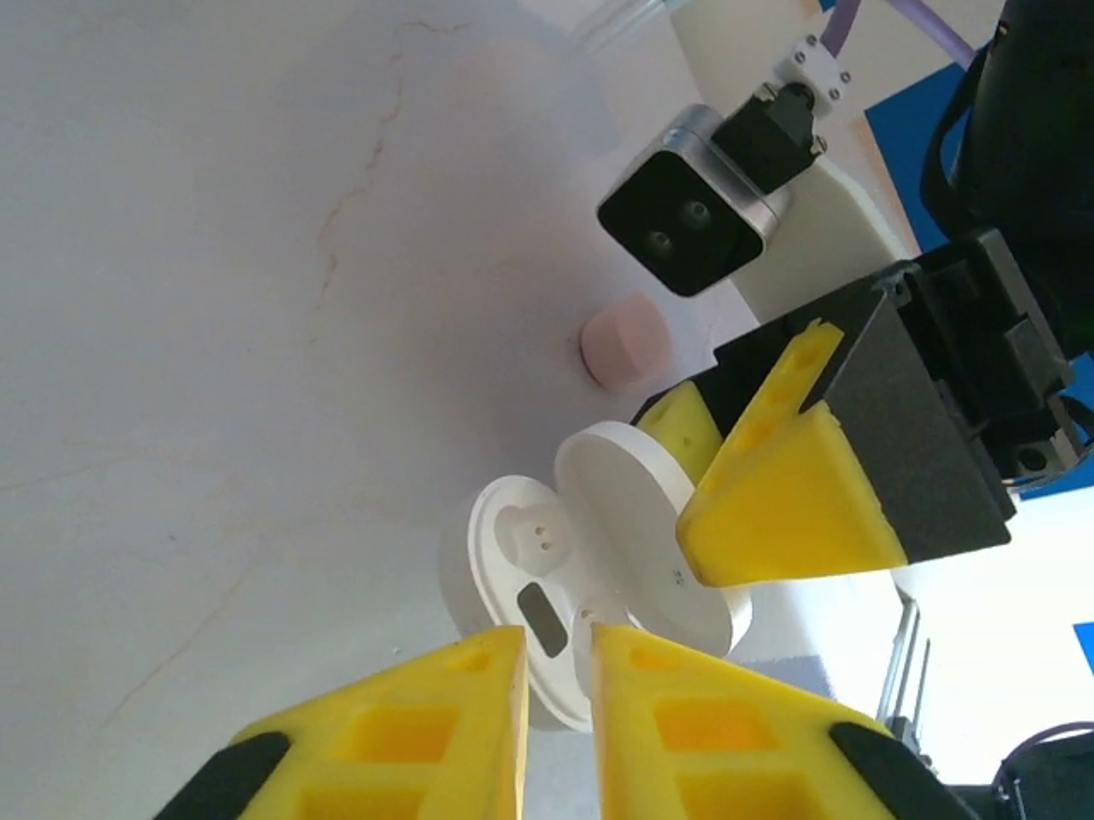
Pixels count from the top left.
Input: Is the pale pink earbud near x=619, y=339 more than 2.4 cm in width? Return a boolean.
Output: True
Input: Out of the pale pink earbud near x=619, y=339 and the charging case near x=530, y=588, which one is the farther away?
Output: The pale pink earbud
